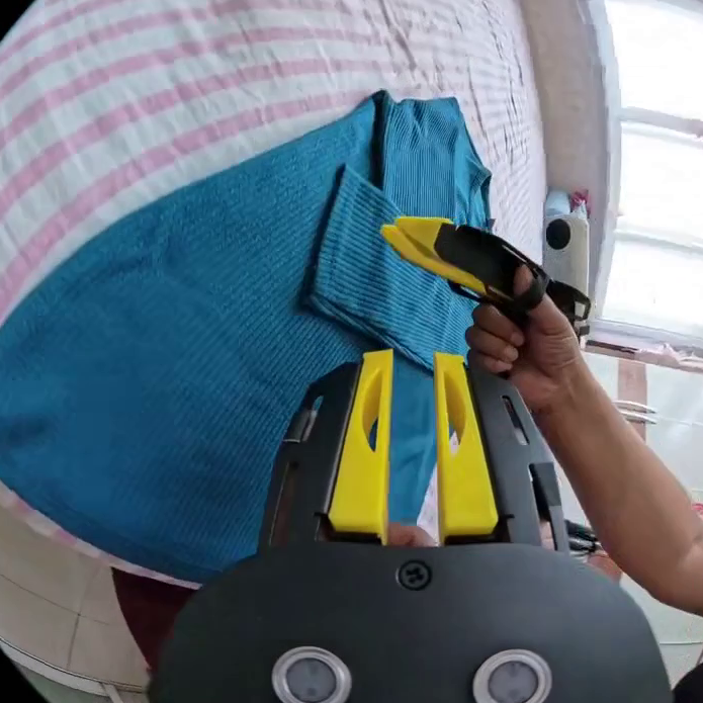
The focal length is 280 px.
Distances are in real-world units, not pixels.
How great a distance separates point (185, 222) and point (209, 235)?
18 mm

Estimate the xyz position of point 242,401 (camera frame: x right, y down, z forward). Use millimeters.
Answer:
(-79, 34, 196)

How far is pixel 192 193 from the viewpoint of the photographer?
14.2cm

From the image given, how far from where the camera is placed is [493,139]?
500 mm

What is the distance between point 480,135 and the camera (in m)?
0.455

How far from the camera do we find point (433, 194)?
1.100 feet

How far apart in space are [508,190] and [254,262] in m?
0.758

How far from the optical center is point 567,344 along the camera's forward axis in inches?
6.92

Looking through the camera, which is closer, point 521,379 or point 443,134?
point 521,379

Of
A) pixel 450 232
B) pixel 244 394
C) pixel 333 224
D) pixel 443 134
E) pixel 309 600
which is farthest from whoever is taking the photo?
pixel 443 134

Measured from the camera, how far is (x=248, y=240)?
7.06 inches

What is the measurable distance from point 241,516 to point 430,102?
1.632ft

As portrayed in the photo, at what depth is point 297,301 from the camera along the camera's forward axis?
0.734 ft

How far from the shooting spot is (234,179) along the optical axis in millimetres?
157

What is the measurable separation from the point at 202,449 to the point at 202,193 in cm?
15.9

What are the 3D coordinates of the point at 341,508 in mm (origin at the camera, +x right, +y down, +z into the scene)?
(-4, 40, 66)

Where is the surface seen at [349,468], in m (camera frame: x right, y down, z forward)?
(-0.001, 0.032, 0.075)

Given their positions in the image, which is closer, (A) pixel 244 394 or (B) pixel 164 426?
(B) pixel 164 426

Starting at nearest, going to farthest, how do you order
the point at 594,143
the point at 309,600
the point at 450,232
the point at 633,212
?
the point at 309,600, the point at 450,232, the point at 594,143, the point at 633,212

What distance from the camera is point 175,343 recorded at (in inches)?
6.16

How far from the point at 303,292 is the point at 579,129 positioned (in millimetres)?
2037
